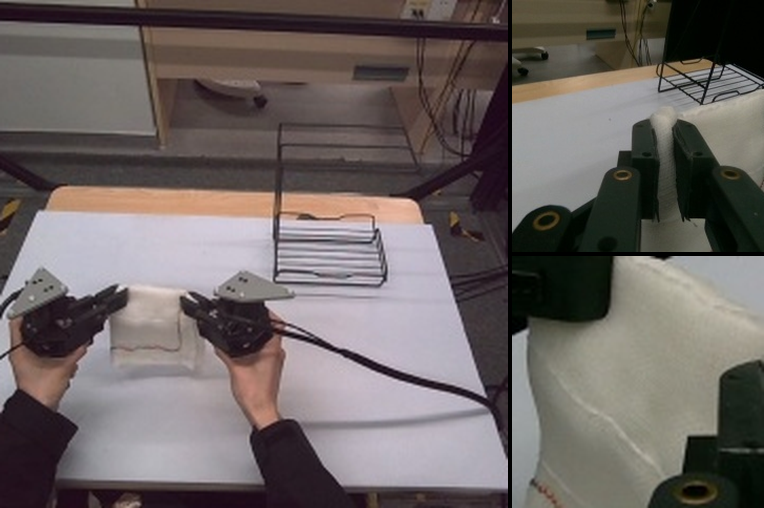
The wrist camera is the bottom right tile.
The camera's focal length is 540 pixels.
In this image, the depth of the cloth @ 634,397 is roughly 15.4 centimeters.
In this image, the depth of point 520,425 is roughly 35.7 centimeters.
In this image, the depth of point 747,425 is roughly 8.0 centimeters.
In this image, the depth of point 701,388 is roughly 13.2 centimeters.
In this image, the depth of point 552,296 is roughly 16.2 centimeters.
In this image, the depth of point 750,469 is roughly 7.4 centimeters.
